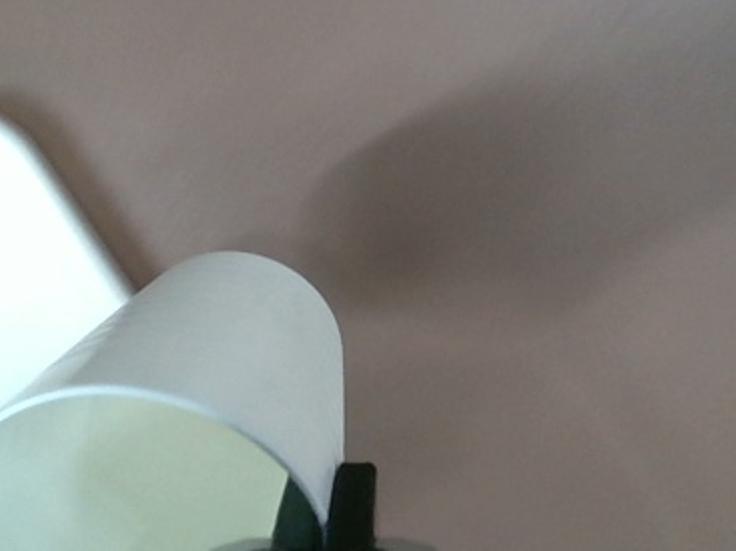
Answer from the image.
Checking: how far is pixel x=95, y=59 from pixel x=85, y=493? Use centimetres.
14.6 centimeters
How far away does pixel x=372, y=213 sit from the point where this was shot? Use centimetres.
26.2 centimeters
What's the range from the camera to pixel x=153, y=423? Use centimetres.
20.1 centimeters
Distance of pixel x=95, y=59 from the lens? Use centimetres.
25.7 centimeters
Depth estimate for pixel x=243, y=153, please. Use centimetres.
26.1 centimeters
